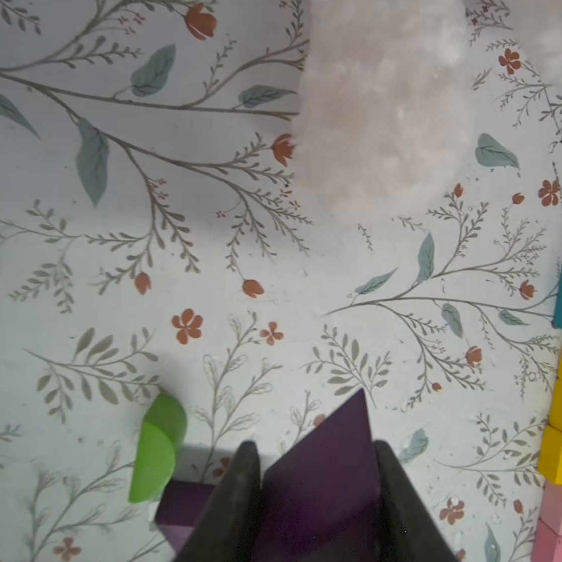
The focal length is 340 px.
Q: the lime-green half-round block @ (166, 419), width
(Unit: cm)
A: 2
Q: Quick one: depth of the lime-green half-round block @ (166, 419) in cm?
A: 17
